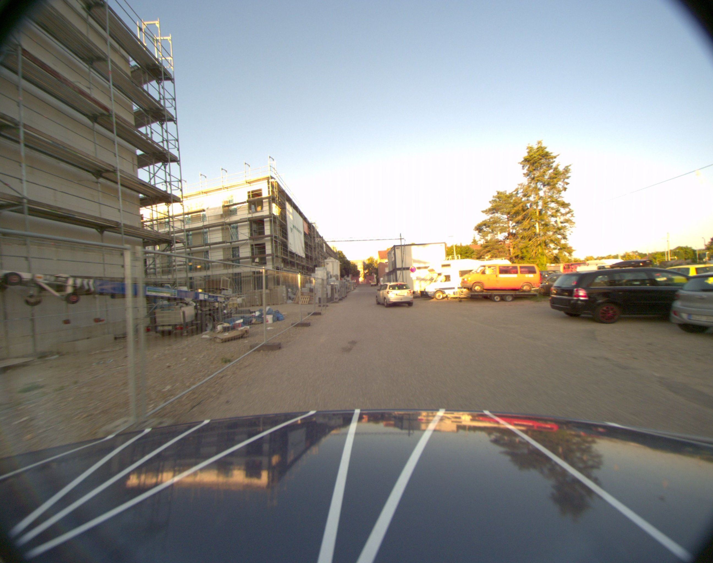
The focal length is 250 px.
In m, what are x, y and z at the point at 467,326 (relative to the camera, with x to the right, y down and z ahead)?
(3.83, 1.49, 8.77)

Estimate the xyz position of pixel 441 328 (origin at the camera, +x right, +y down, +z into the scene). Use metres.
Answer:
(2.92, 1.52, 8.73)

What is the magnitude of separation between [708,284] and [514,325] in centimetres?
411

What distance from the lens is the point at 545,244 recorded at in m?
34.9

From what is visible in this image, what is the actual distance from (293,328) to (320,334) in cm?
140

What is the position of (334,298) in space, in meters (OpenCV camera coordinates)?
(-2.16, 1.26, 22.60)

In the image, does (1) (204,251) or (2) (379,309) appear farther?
(1) (204,251)

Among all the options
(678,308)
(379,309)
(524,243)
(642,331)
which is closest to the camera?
(678,308)

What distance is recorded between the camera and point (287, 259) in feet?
96.4

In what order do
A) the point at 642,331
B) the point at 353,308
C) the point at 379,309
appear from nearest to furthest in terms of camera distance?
1. the point at 642,331
2. the point at 379,309
3. the point at 353,308

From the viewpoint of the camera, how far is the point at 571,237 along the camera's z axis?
34346 millimetres

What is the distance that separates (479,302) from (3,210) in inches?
798

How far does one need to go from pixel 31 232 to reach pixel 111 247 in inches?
98.6

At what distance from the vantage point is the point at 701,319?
5.41 meters

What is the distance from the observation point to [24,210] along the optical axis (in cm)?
654

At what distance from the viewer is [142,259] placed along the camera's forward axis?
985 cm

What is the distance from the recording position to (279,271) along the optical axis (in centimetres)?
3024

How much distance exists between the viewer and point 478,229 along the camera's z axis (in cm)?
4816

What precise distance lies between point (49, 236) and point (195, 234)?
2433cm

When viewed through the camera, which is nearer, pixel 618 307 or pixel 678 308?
pixel 678 308

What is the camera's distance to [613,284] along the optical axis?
7296mm

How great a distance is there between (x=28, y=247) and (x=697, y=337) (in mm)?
18006

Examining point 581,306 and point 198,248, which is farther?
point 198,248
